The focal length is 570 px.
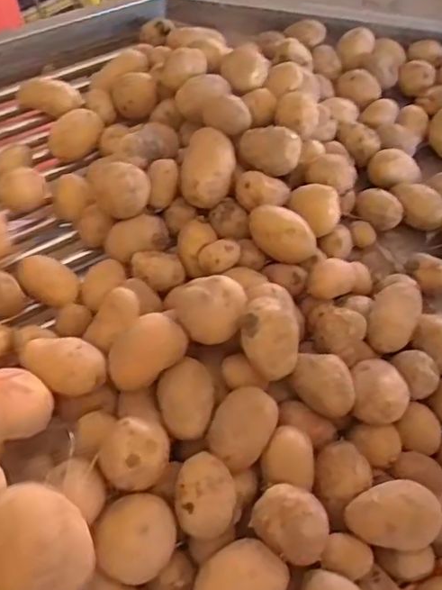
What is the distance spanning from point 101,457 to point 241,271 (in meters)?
0.25

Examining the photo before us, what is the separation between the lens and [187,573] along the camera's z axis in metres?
0.50

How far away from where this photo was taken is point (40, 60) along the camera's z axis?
2.825ft

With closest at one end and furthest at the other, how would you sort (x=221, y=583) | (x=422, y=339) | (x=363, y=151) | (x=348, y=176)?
(x=221, y=583)
(x=422, y=339)
(x=348, y=176)
(x=363, y=151)

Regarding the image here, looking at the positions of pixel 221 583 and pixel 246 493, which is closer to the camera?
pixel 221 583

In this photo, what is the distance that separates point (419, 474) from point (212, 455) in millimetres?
214

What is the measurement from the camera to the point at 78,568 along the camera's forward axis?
427 millimetres

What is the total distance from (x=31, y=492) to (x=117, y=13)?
75.4cm

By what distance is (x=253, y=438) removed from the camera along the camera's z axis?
50.0cm

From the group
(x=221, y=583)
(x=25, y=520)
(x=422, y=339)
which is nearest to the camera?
(x=25, y=520)

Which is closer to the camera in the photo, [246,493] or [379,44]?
[246,493]

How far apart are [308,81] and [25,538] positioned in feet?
2.21

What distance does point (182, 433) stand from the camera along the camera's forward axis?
515 mm

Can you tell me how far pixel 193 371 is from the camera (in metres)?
0.53

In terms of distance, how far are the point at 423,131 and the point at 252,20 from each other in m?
0.34

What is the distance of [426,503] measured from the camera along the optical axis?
0.49 m

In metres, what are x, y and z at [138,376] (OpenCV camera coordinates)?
(-0.079, 0.077, 0.542)

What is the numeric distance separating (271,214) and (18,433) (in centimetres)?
33.8

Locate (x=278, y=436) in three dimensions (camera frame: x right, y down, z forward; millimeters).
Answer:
(52, 128, 520)

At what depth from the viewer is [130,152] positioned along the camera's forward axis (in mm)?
671

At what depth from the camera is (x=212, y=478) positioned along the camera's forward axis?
1.598 ft

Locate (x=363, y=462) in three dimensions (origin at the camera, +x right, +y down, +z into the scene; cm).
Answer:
(13.1, 15.4, 52.9)

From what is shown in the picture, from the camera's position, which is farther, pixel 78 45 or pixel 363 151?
pixel 78 45
